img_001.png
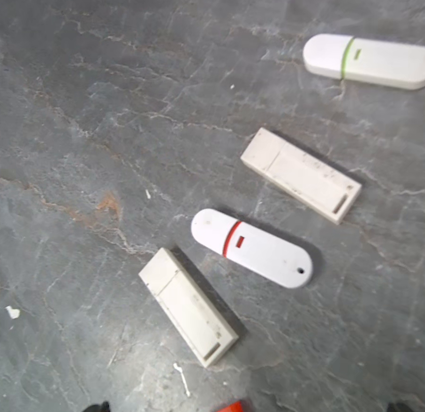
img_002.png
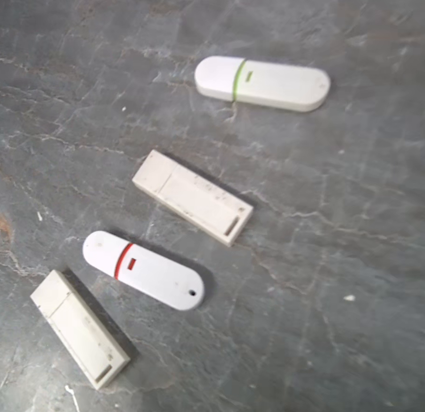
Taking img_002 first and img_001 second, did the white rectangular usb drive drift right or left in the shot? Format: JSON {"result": "right"}
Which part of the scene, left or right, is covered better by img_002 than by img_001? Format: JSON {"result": "right"}
